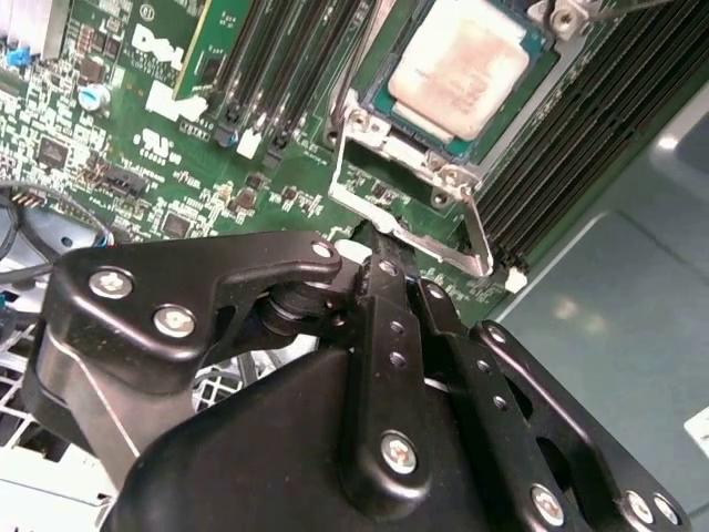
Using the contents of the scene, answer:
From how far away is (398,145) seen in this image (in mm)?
183

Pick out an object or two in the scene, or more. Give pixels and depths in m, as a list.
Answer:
- cpu cover (432, 246): 0.154 m

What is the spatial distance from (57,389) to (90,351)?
1.3cm

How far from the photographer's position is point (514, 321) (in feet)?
0.721

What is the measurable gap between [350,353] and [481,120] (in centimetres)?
12.5

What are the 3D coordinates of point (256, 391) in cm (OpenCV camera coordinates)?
(-1.5, 2.0, 6.9)

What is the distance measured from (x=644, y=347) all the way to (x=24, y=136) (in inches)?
10.16

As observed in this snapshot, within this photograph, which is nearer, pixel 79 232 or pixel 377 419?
pixel 377 419

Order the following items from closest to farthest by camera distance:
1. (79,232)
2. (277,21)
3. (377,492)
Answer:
(377,492), (277,21), (79,232)

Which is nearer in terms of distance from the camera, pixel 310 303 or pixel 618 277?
pixel 310 303

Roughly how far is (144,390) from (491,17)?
0.162m

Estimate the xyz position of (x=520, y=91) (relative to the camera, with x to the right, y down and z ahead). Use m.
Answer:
(0.068, -0.069, 0.176)

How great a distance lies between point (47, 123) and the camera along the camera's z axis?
182 mm

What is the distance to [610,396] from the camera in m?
0.157

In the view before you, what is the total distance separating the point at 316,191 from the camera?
0.654 feet

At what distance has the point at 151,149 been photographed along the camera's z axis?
0.188 metres

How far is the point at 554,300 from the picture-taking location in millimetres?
202

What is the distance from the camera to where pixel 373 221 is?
146 millimetres
